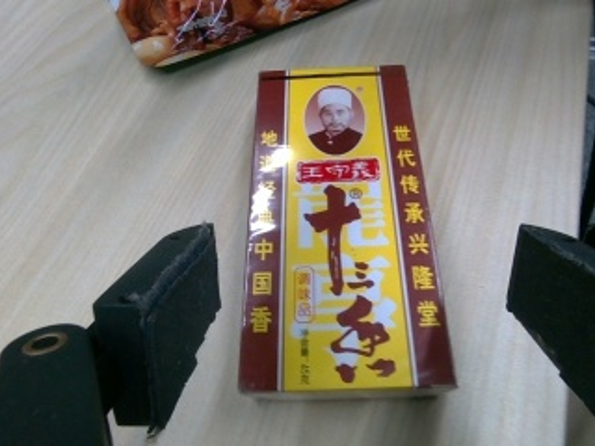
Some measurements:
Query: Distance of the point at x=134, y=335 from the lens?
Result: Approximately 6.6 centimetres.
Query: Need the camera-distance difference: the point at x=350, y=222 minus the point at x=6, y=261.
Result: Approximately -3.4 centimetres.
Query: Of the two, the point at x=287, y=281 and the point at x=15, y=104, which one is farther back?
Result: The point at x=15, y=104.
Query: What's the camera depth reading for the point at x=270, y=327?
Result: Approximately 11.3 centimetres.
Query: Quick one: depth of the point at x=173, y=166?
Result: Approximately 17.3 centimetres.
